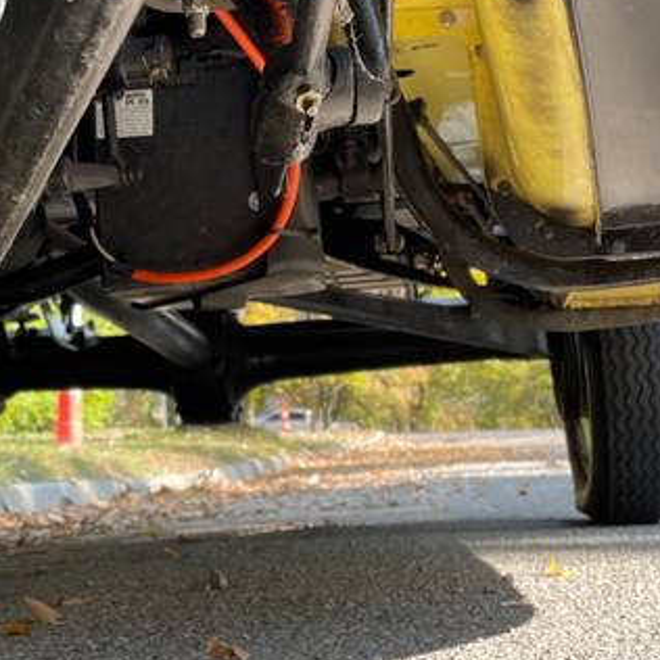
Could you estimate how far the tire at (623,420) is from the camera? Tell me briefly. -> The depth of the tire at (623,420) is 9.6 feet.
